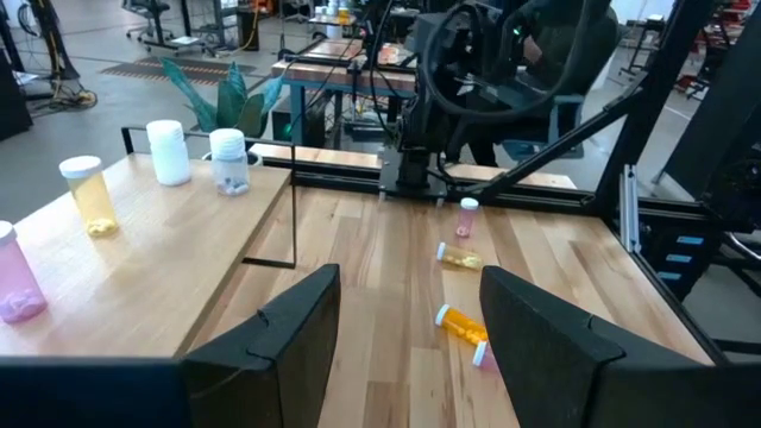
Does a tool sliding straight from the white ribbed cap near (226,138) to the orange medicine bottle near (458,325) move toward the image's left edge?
no
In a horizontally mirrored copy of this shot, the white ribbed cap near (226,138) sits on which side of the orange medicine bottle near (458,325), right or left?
right
